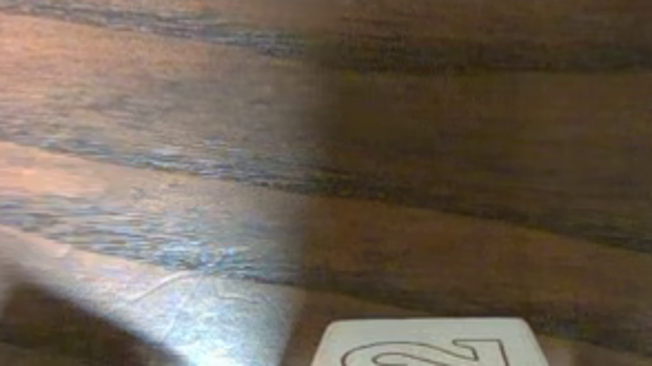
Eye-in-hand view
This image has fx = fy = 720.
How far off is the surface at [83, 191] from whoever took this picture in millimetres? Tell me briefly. It's 107 millimeters away.
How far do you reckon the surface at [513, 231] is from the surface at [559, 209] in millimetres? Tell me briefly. They're about 7 millimeters apart.
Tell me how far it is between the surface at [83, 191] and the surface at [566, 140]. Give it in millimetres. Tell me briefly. Straight line: 68 millimeters.
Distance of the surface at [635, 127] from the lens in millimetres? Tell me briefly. Looks like 96 millimeters.
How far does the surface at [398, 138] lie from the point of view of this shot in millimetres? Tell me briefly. About 100 millimeters from the camera.
